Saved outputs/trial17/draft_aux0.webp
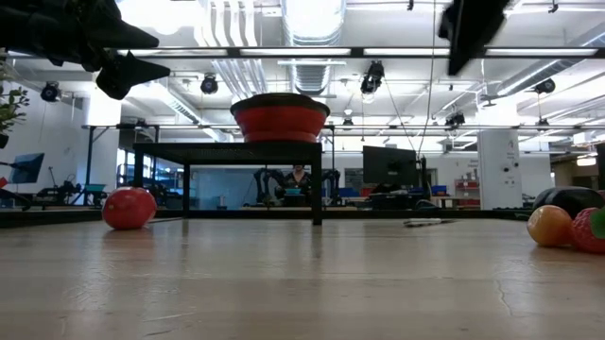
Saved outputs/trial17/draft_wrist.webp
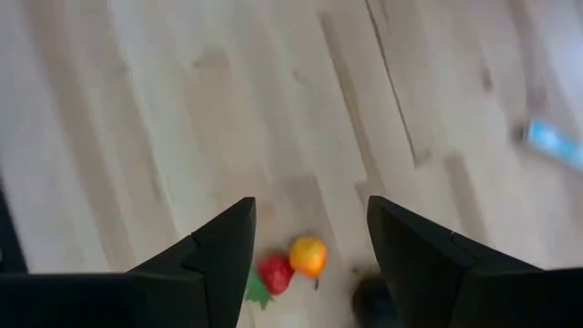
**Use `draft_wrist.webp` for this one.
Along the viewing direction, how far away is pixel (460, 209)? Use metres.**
0.261

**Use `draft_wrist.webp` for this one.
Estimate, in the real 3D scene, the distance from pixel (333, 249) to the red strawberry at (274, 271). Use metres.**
0.057

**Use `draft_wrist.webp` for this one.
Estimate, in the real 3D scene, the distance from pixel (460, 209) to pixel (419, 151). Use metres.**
0.063

